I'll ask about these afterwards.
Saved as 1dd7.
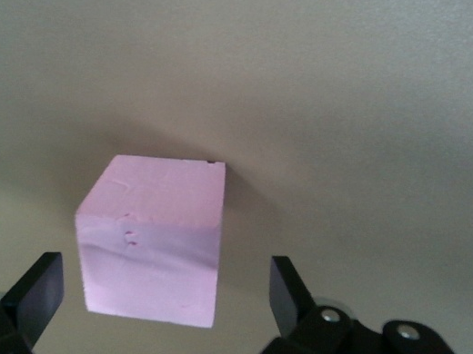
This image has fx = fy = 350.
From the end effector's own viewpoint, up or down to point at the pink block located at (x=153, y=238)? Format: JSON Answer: {"answer": "up"}
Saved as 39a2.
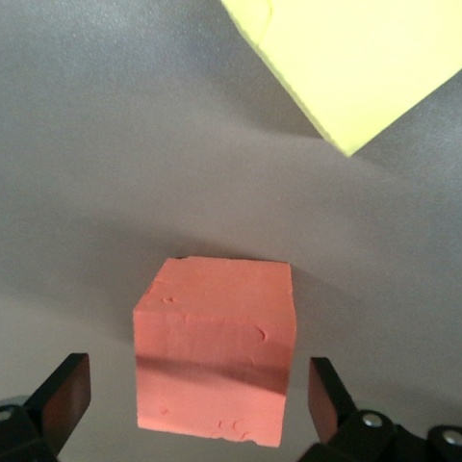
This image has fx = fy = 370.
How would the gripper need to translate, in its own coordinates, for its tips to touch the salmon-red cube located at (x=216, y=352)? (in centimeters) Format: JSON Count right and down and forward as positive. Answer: {"right_cm": 0.8, "down_cm": -2.0, "forward_cm": -2.1}
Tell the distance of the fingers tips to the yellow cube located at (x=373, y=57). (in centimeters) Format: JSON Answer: {"answer_cm": 13.8}
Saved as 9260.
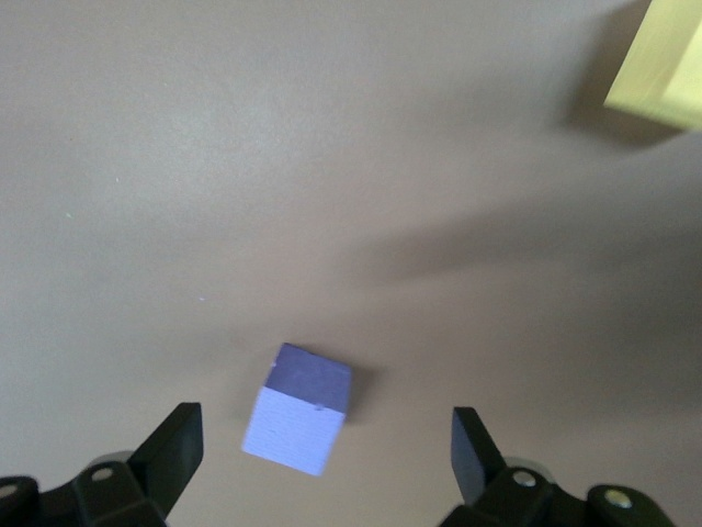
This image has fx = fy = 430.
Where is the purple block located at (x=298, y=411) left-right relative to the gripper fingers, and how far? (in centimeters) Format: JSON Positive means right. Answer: {"right_cm": -2.8}
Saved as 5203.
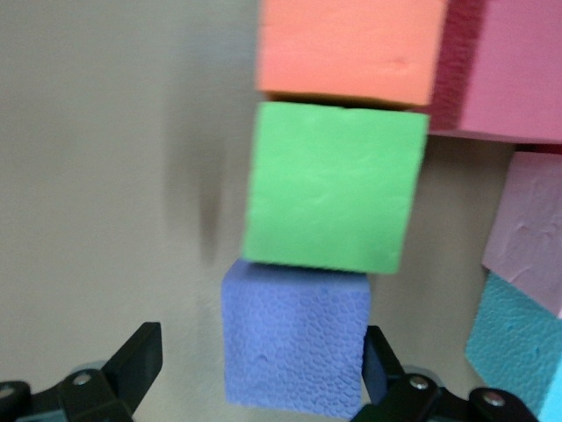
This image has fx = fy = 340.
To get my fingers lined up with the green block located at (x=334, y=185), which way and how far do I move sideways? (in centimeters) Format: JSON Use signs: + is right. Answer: {"right_cm": 2.8}
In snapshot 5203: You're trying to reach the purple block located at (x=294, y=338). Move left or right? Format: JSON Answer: {"answer": "right"}
